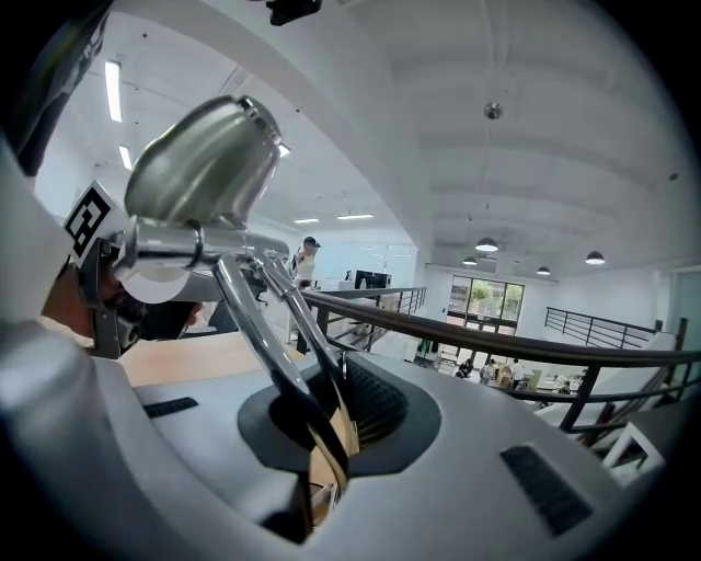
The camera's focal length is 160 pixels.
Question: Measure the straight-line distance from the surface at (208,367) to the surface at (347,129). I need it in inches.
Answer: 62.4

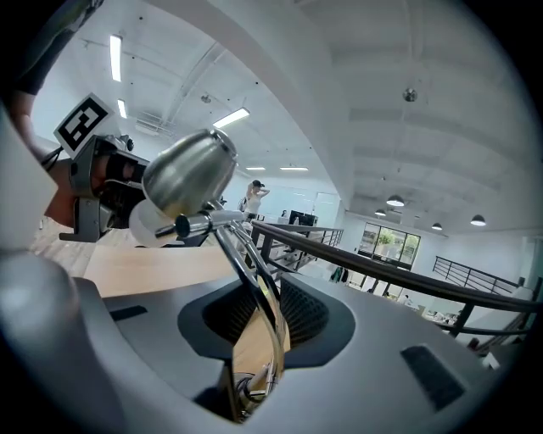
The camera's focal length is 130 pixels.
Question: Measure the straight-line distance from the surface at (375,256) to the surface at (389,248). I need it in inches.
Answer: 35.0

